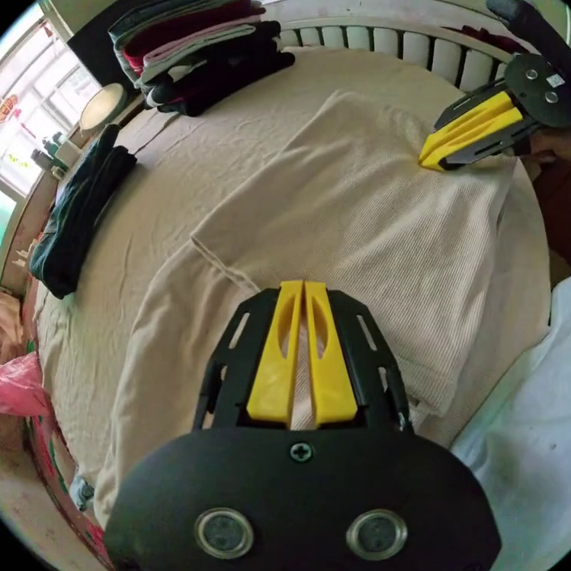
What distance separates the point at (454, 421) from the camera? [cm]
11.3 cm or so.
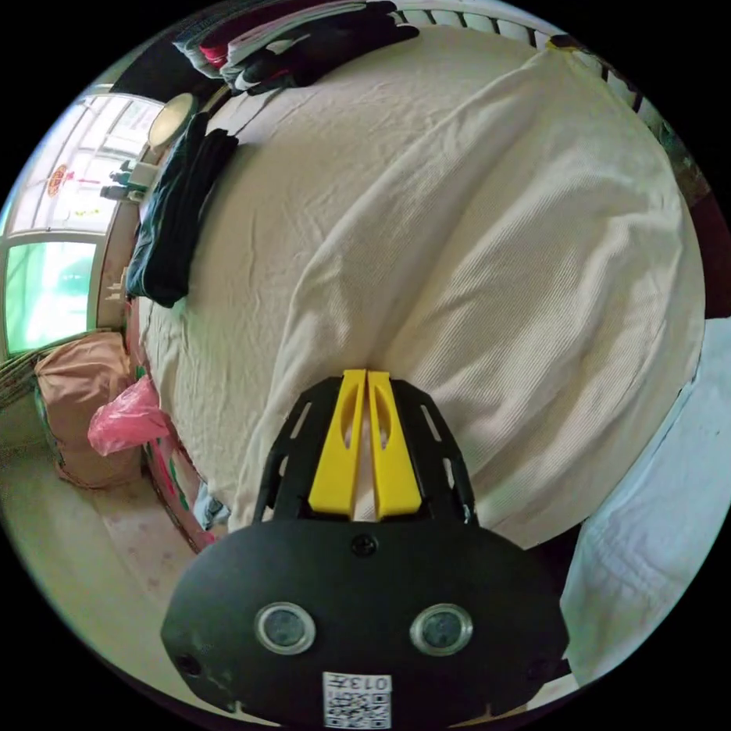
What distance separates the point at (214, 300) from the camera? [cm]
26.3 cm or so.
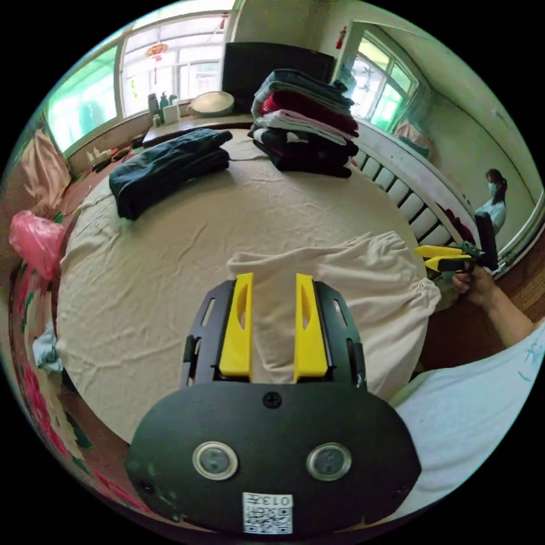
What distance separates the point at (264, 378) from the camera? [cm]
19.3 cm or so.
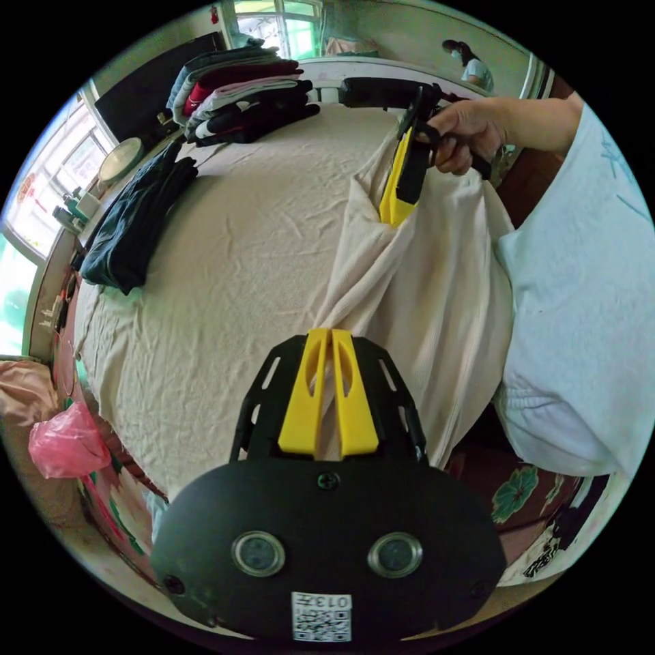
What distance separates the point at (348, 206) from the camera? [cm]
24.9 cm or so.
